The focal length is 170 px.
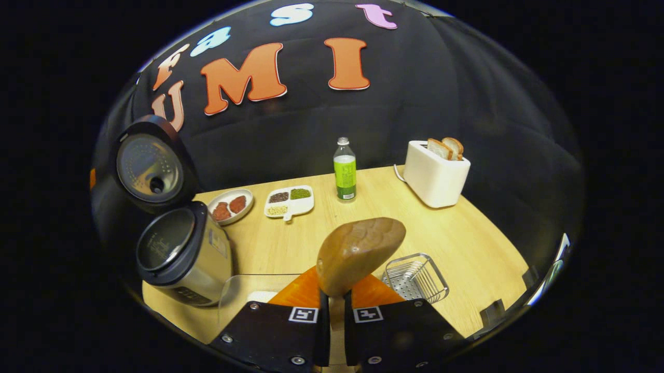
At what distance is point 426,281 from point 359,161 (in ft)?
1.880

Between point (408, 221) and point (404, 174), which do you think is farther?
point (404, 174)

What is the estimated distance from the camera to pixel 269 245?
365mm

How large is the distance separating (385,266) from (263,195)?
0.486 metres

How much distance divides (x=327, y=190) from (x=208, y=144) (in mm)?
561

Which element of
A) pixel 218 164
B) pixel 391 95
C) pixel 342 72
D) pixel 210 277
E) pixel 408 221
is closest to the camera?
pixel 210 277

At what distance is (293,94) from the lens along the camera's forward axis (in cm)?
49.3

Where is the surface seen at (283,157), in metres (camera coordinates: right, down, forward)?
(-0.202, -0.152, 0.639)

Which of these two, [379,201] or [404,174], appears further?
[404,174]

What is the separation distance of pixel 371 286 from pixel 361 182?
51.4 cm

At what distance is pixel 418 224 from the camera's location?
1.237ft

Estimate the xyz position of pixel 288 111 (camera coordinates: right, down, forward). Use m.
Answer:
(-0.166, -0.329, 0.531)

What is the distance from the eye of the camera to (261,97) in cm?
47.5

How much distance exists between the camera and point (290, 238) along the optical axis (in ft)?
1.268

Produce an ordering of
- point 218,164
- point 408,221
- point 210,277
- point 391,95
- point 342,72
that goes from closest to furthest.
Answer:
point 210,277 < point 408,221 < point 342,72 < point 391,95 < point 218,164

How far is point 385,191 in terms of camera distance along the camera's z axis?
0.524 meters

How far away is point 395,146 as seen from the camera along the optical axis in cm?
66.6

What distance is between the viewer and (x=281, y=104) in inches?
20.09

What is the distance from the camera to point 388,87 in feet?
1.660

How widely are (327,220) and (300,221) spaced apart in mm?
74

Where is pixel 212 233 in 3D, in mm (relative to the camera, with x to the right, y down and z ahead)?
(-225, 92, 238)

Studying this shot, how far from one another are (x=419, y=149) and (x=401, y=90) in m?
0.330

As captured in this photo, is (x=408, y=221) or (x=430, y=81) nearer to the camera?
(x=408, y=221)
